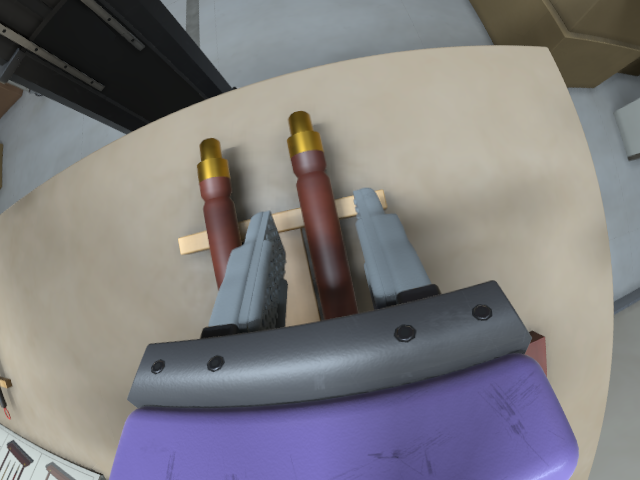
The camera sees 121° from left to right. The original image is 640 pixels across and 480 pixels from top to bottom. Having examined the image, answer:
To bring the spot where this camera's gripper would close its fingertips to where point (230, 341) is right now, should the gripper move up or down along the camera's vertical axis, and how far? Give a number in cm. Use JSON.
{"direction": "down", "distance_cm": 3.3}

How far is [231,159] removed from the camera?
20.1cm

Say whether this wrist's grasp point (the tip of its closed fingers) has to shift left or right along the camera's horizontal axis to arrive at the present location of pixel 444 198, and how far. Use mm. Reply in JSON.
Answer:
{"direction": "right", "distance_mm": 83}

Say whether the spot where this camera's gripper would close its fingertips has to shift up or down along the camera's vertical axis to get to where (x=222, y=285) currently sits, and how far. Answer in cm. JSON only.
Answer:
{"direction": "down", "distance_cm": 2.5}

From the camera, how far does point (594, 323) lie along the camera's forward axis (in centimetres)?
16.8

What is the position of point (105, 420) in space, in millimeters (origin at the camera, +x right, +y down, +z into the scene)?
(-219, 184, 214)

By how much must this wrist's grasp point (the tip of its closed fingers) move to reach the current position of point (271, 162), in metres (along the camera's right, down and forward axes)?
(-0.031, -0.044, 0.044)

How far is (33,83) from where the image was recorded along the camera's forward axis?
0.241 meters

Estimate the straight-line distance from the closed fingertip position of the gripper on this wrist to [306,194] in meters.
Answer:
0.020

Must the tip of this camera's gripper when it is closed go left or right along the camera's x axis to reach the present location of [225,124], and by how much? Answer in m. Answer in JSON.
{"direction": "left", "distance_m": 0.068}

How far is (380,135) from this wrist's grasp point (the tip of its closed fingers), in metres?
0.082

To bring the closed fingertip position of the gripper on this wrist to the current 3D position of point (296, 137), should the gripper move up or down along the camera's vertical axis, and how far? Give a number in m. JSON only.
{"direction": "up", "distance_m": 0.049}

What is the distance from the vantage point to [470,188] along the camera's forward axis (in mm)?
183

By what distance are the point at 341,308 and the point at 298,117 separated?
11.1 cm

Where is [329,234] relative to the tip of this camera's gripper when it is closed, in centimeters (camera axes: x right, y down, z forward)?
(0.6, 0.5, 0.8)

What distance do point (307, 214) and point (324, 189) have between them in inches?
0.65

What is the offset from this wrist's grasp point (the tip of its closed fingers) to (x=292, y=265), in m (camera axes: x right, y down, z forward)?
(-0.016, 0.024, 0.037)

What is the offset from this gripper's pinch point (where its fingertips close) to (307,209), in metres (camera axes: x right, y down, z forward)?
(-0.006, -0.008, 0.010)

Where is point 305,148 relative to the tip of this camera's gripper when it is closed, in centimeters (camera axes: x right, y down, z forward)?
(-0.7, -4.2, 0.9)
